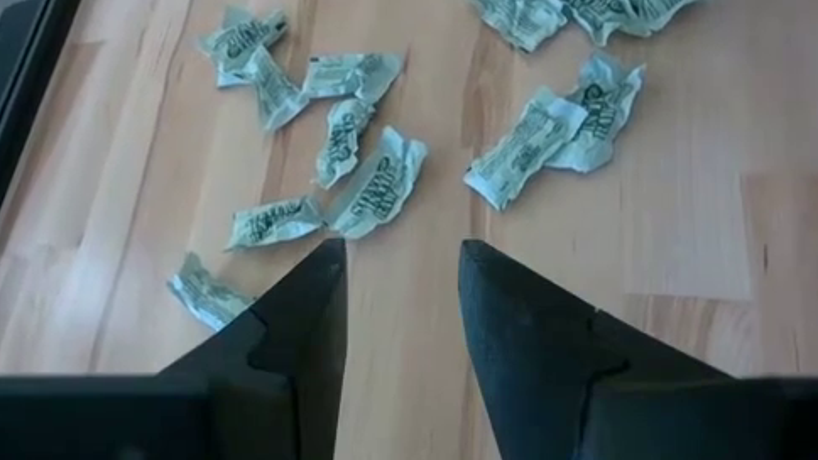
What advance is still needed to bring the fingertips level with the pale green packet at (x=610, y=85)? [centimetres] Tell me briefly. About 13.7 cm, forward only.
Which way must you shift to be aligned with the pale green packet at (x=610, y=85): left or right? Tell me briefly. Right, no doubt.
What is the forward (approach-axis) distance from the jaw tips to the green-white paper packet at (x=550, y=119)? [centimetres] Tell me briefly. The green-white paper packet at (x=550, y=119): 13.3 cm.
The pale green packet at (x=610, y=85): how far above or below the gripper axis, as the wrist camera sees it? [centimetres] Answer in a sentence. Move 0.8 cm up.
distance left right from fingers to the green-white paper packet at (x=550, y=119)? [centimetres] Tell me briefly. Something like 7.4 cm right.
